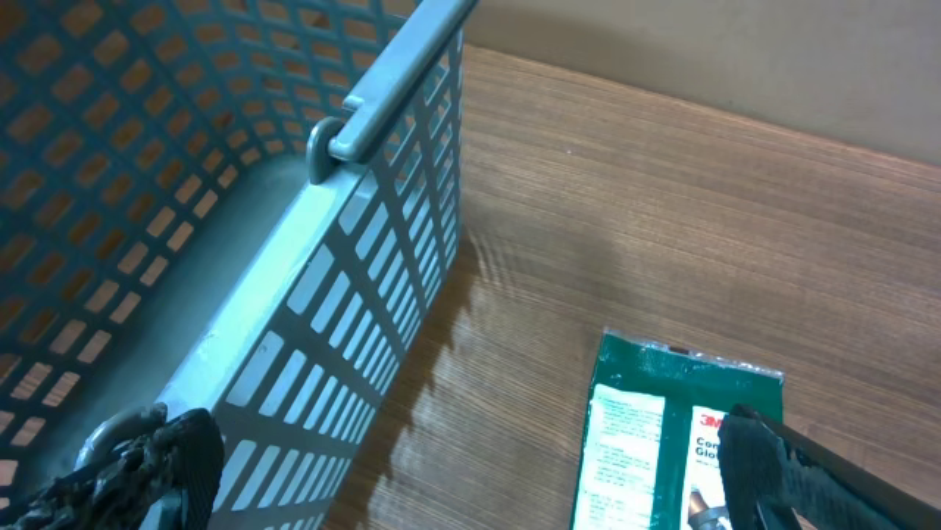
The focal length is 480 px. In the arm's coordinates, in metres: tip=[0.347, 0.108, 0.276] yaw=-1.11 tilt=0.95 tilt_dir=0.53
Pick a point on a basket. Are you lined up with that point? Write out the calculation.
Basket: at (294, 340)
Where the gripper would land if it went straight down: (507, 497)
Offset right in the image: about -0.073 m
Offset up in the image: about 0.045 m
Image right, in the arm's axes = (cos(yaw), sin(yaw)) = (cos(-1.11), sin(-1.11)) = (0.445, -0.896)
Image up, in the arm's axes = (-sin(yaw), cos(yaw)) = (0.896, 0.445)
Move = offset right * image right + offset up * image up = -0.073 * (0.445, -0.896) + 0.045 * (0.896, 0.445) = (0.008, 0.085) m
New position = tip + move = (0.347, 0.108) + (0.008, 0.085) = (0.355, 0.193) m
Distance to move = sqrt(0.008^2 + 0.085^2) = 0.085 m
Lined up (within 0.02 m)? 0.085 >= 0.02, so no
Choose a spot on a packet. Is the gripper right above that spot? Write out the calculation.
Packet: at (646, 442)
Where the gripper would land if it went straight down: (507, 497)
Offset right in the image: about 0.103 m
Offset up in the image: about 0.036 m
Image right, in the arm's axes = (cos(yaw), sin(yaw)) = (cos(-1.11), sin(-1.11)) = (0.445, -0.896)
Image up, in the arm's axes = (-sin(yaw), cos(yaw)) = (0.896, 0.445)
Move = offset right * image right + offset up * image up = 0.103 * (0.445, -0.896) + 0.036 * (0.896, 0.445) = (0.078, -0.076) m
New position = tip + move = (0.347, 0.108) + (0.078, -0.076) = (0.425, 0.032) m
Distance to move = sqrt(0.078^2 + (-0.076)^2) = 0.109 m
Lined up (within 0.02 m)? 0.109 >= 0.02, so no
